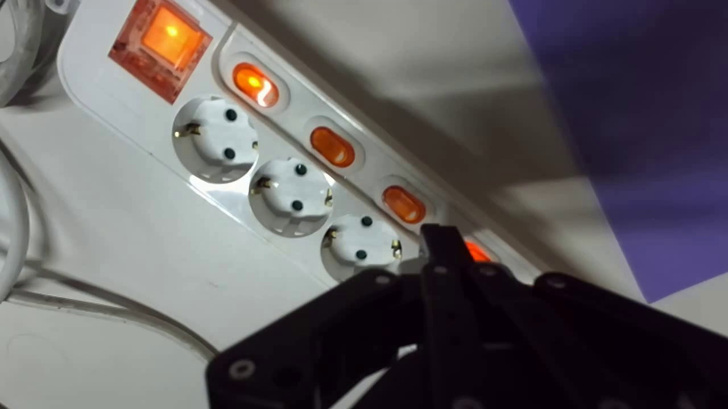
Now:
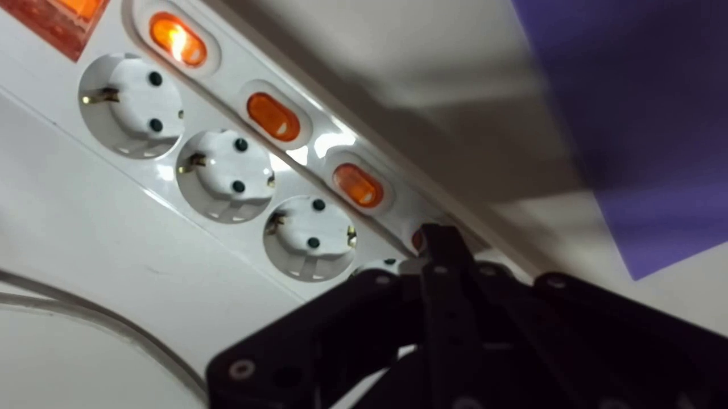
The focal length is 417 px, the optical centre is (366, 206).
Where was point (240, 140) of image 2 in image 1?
[300, 165]
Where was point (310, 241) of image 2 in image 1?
[358, 253]
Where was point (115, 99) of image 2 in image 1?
[196, 132]
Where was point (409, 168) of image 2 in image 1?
[447, 189]
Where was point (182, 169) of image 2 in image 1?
[253, 191]
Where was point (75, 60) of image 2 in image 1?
[171, 103]
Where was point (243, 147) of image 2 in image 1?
[302, 172]
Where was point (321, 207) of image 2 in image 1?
[368, 223]
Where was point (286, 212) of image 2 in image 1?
[338, 228]
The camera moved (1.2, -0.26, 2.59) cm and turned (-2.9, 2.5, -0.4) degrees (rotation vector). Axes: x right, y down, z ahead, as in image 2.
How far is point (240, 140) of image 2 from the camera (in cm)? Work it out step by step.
Same point in image 1: (300, 165)
Lens distortion: small
With the camera's turn undone = (300, 165) rotated by (2.9, -2.5, 0.4) degrees = (281, 143)
Shift in x = 281 - 240 = 41 px
Pixels from centre = 281 - 366 = -85 px
Depth = (focal length * move right - pixels from centre * move ahead) / shift = (417 * 1.2 - (-85) * 2.59) / 41 = (500.4 - (-220.15)) / 41 = 720.55 / 41 = 17.6 cm
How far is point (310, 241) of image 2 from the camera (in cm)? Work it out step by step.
Same point in image 1: (358, 253)
Lens distortion: small
With the camera's turn undone = (358, 253) rotated by (2.9, -2.5, 0.4) degrees = (340, 232)
Shift in x = 340 - 310 = 30 px
Pixels from centre = 340 - 366 = -26 px
Depth = (focal length * move right - pixels from centre * move ahead) / shift = (417 * 1.2 - (-26) * 2.59) / 30 = (500.4 - (-67.34)) / 30 = 567.74 / 30 = 18.9 cm
